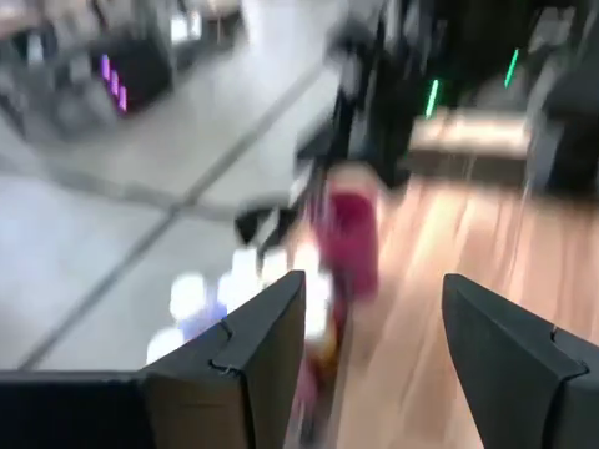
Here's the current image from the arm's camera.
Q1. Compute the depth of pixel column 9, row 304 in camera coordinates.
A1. 198.3 cm

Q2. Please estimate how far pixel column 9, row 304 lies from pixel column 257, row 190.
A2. 126.5 cm

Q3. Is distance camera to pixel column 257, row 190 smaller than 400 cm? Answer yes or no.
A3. yes

